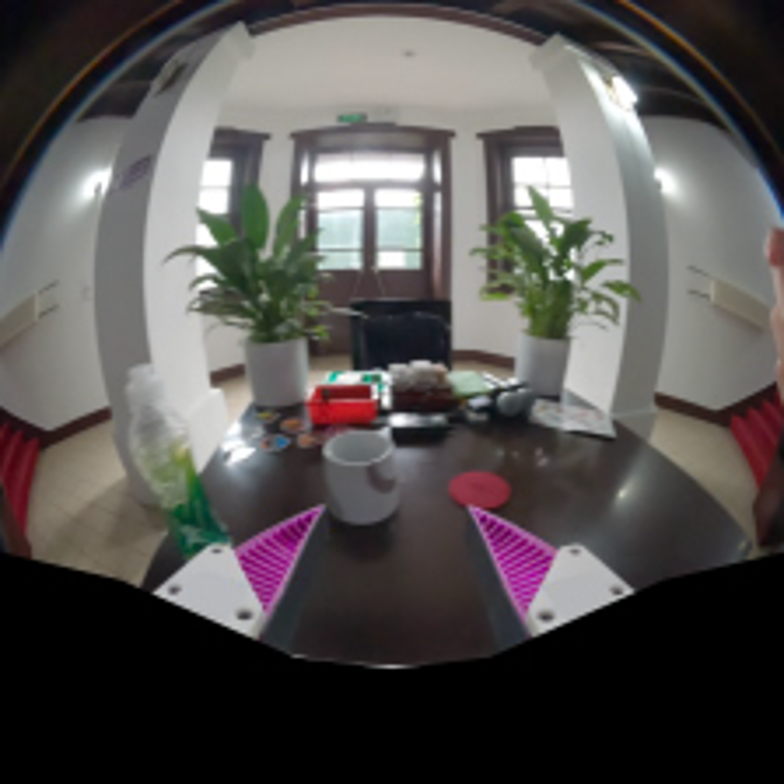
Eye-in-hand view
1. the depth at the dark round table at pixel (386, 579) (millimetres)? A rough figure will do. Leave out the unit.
276
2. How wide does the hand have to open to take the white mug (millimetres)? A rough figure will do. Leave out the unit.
83
